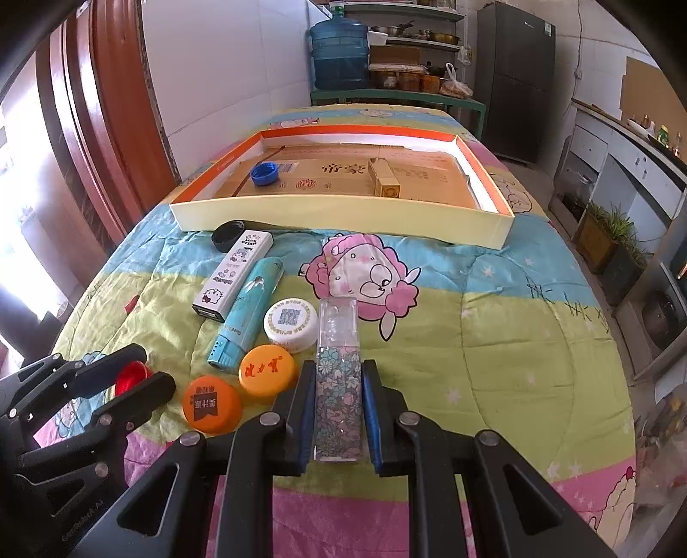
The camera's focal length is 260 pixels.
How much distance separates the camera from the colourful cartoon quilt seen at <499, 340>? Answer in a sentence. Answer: From the lens, the colourful cartoon quilt is about 13.4 cm away.
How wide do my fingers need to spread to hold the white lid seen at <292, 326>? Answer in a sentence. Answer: The width of the white lid seen at <292, 326> is 2.8 cm.
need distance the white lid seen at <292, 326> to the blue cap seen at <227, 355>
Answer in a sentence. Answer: The white lid seen at <292, 326> and the blue cap seen at <227, 355> are 3.7 cm apart.
